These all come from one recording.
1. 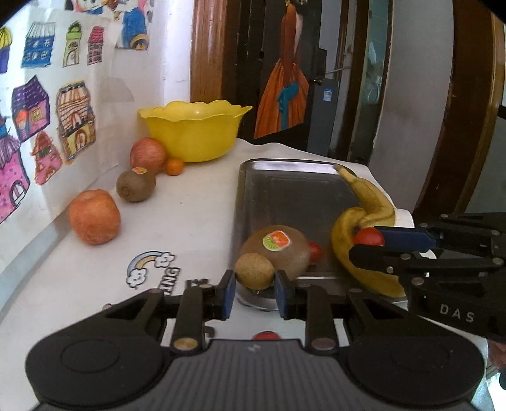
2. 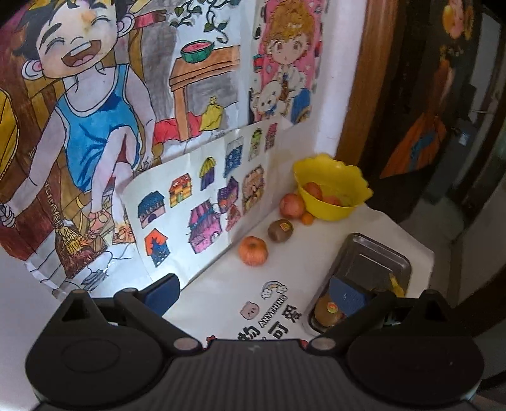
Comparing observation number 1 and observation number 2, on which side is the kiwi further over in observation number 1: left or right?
Left

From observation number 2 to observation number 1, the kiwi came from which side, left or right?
Right

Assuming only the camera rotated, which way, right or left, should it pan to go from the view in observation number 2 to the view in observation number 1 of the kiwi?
Right

